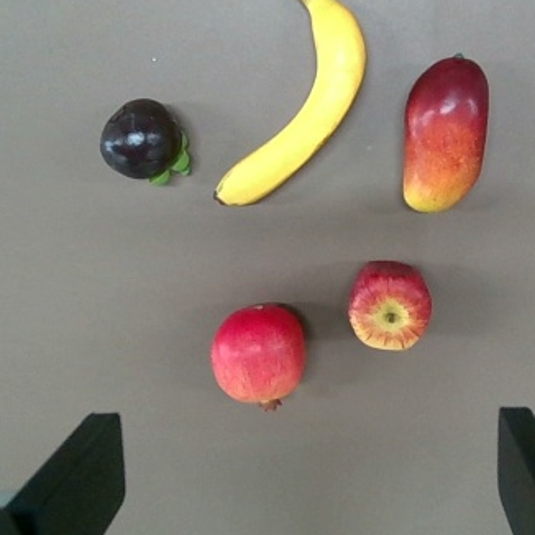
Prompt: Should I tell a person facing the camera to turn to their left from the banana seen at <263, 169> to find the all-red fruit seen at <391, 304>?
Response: yes

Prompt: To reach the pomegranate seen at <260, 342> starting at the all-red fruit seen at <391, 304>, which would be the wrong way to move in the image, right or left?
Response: right

